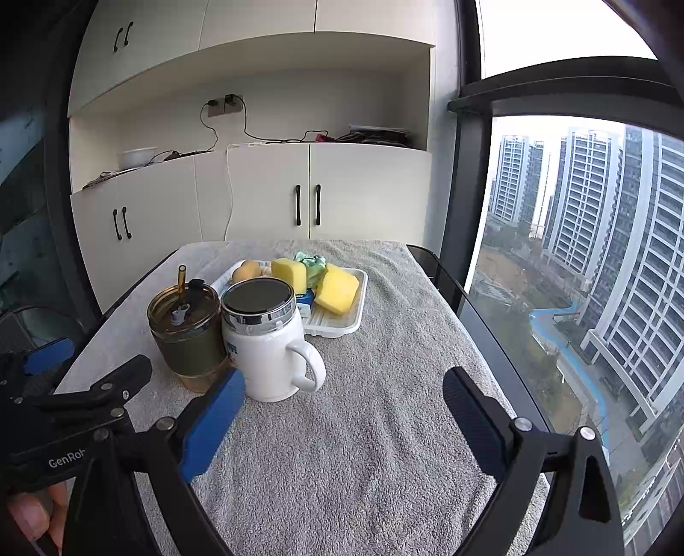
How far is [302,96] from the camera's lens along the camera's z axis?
2.971 feet

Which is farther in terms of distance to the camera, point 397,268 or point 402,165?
point 402,165

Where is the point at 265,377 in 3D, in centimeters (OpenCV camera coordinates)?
(-7.9, 8.3, 25.2)

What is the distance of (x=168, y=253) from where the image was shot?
2.709ft

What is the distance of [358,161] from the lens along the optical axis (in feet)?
2.367

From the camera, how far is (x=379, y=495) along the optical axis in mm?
186

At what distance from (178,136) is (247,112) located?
376mm

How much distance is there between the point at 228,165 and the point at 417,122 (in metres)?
0.657

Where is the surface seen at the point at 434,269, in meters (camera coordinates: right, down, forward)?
(0.229, -0.068, 0.623)

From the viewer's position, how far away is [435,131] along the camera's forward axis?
2.221 feet

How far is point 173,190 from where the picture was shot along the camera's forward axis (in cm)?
71.2

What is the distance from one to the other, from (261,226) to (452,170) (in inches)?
25.39

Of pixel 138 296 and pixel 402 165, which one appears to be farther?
pixel 402 165

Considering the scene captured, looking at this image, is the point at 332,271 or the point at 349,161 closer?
the point at 332,271

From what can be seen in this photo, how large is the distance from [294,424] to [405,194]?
0.744 m

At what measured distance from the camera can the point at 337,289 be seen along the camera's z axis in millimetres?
405

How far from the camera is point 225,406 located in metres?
0.085

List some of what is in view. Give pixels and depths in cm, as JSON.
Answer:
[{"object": "white tray", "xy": [342, 329], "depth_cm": 34.8}, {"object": "amber tumbler", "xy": [186, 334], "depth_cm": 22.4}, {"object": "towel-covered counter", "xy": [385, 449], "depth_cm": 22.8}, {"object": "white mug", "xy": [265, 347], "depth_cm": 23.6}]
